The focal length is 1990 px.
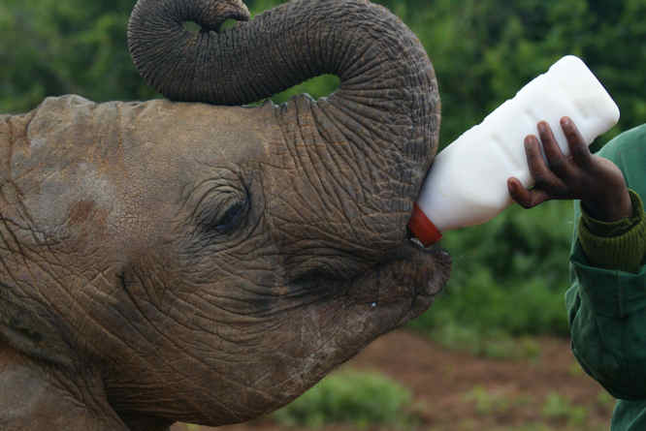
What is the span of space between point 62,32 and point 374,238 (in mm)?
18944

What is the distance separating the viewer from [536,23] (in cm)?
2131

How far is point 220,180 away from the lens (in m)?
4.64

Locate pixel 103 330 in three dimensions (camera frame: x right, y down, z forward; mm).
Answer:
(-509, 268, 4621)

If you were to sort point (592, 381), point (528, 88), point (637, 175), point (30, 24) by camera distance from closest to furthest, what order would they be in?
1. point (528, 88)
2. point (637, 175)
3. point (592, 381)
4. point (30, 24)

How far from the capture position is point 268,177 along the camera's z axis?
4719 mm

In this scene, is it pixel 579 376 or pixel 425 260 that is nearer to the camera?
pixel 425 260

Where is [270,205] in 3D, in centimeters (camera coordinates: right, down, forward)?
(-12, -2, 470)

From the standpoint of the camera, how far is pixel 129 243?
4.55m

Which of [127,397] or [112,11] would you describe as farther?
[112,11]

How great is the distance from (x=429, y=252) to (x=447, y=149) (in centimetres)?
33

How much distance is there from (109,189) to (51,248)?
0.62ft

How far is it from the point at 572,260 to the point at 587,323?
0.30 m

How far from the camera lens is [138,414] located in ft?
16.2

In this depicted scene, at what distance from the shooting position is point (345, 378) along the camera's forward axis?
44.7ft

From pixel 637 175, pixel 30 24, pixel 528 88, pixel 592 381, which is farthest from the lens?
pixel 30 24

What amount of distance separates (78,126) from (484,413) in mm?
8184

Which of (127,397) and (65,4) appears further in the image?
(65,4)

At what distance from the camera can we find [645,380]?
5273 mm

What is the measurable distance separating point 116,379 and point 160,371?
0.37ft

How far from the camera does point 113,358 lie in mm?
4687

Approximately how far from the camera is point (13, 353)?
15.1 ft

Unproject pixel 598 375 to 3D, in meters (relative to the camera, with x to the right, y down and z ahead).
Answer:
(0.76, 0.44, 5.48)
